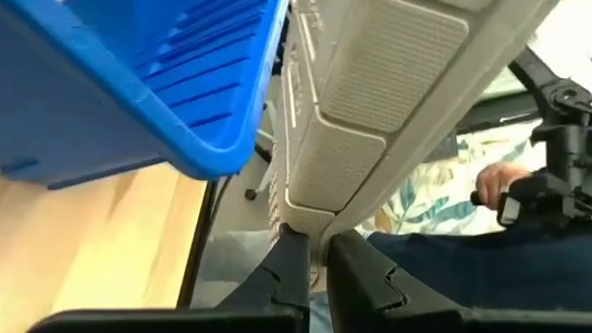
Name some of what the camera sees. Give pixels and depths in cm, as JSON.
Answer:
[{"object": "light grey slide", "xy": [305, 214], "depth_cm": 9.4}]

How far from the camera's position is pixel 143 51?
1.384 ft

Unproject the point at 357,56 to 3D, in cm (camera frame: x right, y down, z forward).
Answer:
(1.1, -2.0, 6.6)

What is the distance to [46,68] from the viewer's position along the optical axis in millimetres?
175

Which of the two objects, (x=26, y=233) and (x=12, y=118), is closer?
(x=12, y=118)

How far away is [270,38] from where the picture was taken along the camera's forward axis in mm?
315

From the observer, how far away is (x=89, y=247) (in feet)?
1.113

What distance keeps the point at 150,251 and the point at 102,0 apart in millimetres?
287

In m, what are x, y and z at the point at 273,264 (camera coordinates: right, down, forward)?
(-0.005, 0.021, 0.074)

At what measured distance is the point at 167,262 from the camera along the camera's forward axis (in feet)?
1.369

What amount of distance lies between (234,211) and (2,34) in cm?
194.0

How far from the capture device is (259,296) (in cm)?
6.2

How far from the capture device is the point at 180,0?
0.461 metres

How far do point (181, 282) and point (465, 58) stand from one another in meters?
0.436

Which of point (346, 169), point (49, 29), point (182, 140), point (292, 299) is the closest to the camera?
point (292, 299)

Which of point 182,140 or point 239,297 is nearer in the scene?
point 239,297

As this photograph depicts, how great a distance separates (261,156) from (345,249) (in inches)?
91.11

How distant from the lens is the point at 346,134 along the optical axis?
7.7 centimetres
